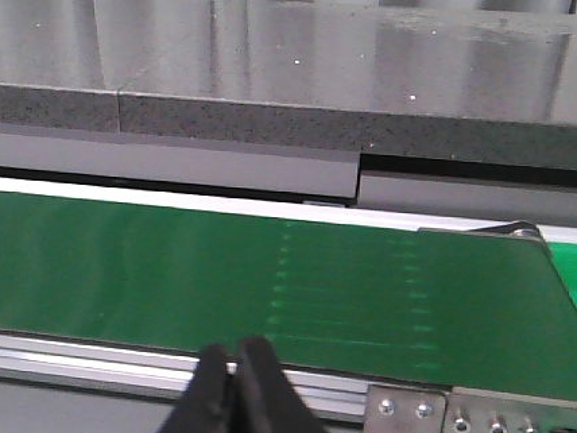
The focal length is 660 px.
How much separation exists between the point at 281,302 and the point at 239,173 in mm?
291

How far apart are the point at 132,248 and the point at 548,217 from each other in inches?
15.81

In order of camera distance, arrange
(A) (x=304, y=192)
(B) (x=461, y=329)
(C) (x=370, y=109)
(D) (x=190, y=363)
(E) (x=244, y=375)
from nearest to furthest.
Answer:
1. (E) (x=244, y=375)
2. (D) (x=190, y=363)
3. (B) (x=461, y=329)
4. (C) (x=370, y=109)
5. (A) (x=304, y=192)

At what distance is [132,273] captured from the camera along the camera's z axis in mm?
366

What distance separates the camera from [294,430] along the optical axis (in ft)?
0.27

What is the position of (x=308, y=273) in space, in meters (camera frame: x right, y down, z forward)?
(0.011, 0.032, 0.380)

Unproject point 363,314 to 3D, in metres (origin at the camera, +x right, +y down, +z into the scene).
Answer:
(0.038, 0.051, 0.347)

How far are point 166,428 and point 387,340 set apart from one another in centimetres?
25.5

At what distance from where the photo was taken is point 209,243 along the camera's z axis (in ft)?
1.32

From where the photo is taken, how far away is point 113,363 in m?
0.31

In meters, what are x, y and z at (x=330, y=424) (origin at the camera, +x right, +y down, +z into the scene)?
(0.021, 0.102, 0.333)

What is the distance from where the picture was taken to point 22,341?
1.021 feet

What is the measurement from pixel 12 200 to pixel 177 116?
198 mm

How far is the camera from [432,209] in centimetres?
63.2

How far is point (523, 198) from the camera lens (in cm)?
62.0

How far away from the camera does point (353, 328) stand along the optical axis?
33.5 cm

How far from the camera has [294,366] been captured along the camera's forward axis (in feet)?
1.01

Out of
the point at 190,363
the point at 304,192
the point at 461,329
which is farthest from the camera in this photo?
the point at 304,192

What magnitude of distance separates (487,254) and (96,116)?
0.37 meters

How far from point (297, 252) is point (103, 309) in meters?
0.12

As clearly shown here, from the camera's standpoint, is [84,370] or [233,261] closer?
[84,370]

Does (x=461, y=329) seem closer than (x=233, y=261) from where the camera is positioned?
Yes

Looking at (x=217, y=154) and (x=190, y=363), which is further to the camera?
(x=217, y=154)
